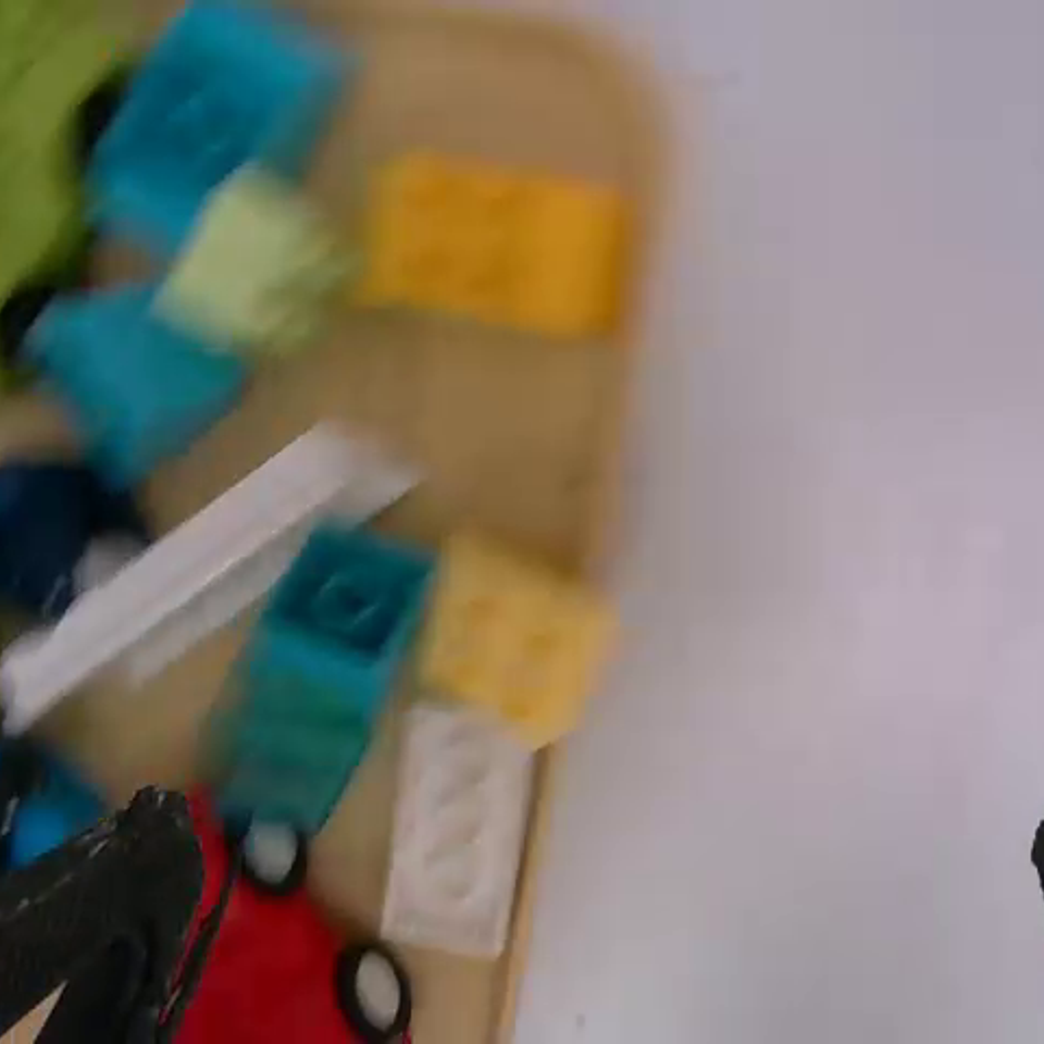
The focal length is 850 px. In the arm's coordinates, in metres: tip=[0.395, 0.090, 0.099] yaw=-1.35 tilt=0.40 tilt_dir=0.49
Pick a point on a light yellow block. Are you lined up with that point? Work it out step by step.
Light yellow block: at (516, 636)
Where the gripper would land: (662, 629)
Error right in the picture: about -0.032 m
Error up in the picture: about 0.004 m
Picture right, in the arm's axes = (cos(yaw), sin(yaw)) = (cos(-1.35), sin(-1.35)) = (0.219, -0.976)
Picture up, in the arm's axes = (-sin(yaw), cos(yaw)) = (0.976, 0.219)
Move = error right * picture right + error up * picture up = -0.032 * (0.219, -0.976) + 0.004 * (0.976, 0.219) = (-0.003, 0.032) m
Goal = tip + move = (0.395, 0.090) + (-0.003, 0.032) = (0.392, 0.122) m
Distance to move = sqrt((-0.003)^2 + 0.032^2) = 0.032 m
Lined up (within 0.02 m)? 0.032 >= 0.02, so no
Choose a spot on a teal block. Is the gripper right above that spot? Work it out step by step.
Teal block: at (351, 590)
Where the gripper would land: (662, 629)
Error right in the picture: about -0.074 m
Error up in the picture: about 0.013 m
Picture right, in the arm's axes = (cos(yaw), sin(yaw)) = (cos(-1.35), sin(-1.35)) = (0.219, -0.976)
Picture up, in the arm's axes = (-sin(yaw), cos(yaw)) = (0.976, 0.219)
Move = error right * picture right + error up * picture up = -0.074 * (0.219, -0.976) + 0.013 * (0.976, 0.219) = (-0.004, 0.075) m
Goal = tip + move = (0.395, 0.090) + (-0.004, 0.075) = (0.391, 0.165) m
Distance to move = sqrt((-0.004)^2 + 0.075^2) = 0.075 m
Lined up (within 0.02 m)? 0.075 >= 0.02, so no
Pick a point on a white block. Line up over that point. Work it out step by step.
White block: at (460, 827)
Where the gripper would land: (662, 629)
Error right in the picture: about -0.052 m
Error up in the picture: about -0.050 m
Picture right, in the arm's axes = (cos(yaw), sin(yaw)) = (cos(-1.35), sin(-1.35)) = (0.219, -0.976)
Picture up, in the arm's axes = (-sin(yaw), cos(yaw)) = (0.976, 0.219)
Move = error right * picture right + error up * picture up = -0.052 * (0.219, -0.976) + (-0.050) * (0.976, 0.219) = (-0.060, 0.040) m
Goal = tip + move = (0.395, 0.090) + (-0.060, 0.040) = (0.335, 0.130) m
Distance to move = sqrt((-0.060)^2 + 0.040^2) = 0.072 m
Lined up to begin with (within 0.02 m)? 0.072 >= 0.02, so no
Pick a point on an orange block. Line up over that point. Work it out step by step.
Orange block: at (494, 244)
Where the gripper would land: (662, 629)
Error right in the picture: about -0.036 m
Error up in the picture: about 0.092 m
Picture right, in the arm's axes = (cos(yaw), sin(yaw)) = (cos(-1.35), sin(-1.35)) = (0.219, -0.976)
Picture up, in the arm's axes = (-sin(yaw), cos(yaw)) = (0.976, 0.219)
Move = error right * picture right + error up * picture up = -0.036 * (0.219, -0.976) + 0.092 * (0.976, 0.219) = (0.082, 0.055) m
Goal = tip + move = (0.395, 0.090) + (0.082, 0.055) = (0.477, 0.145) m
Distance to move = sqrt(0.082^2 + 0.055^2) = 0.099 m
Lined up to begin with (within 0.02 m)? 0.099 >= 0.02, so no
